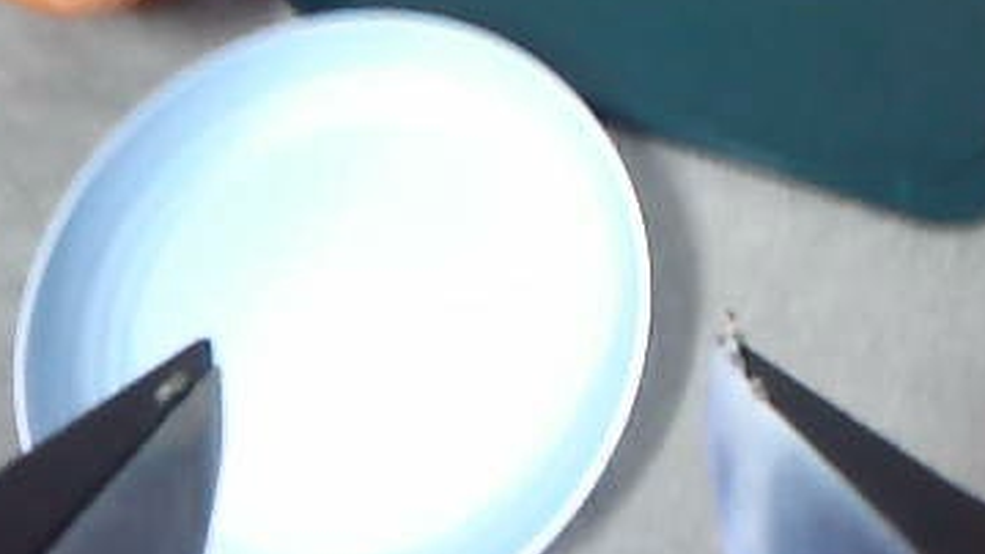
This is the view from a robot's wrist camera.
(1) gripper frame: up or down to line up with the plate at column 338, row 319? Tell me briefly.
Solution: Shift down.
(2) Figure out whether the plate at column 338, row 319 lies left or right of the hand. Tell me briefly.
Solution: Left, as far as I can tell.
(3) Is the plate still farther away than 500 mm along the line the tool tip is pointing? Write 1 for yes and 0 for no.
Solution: 0
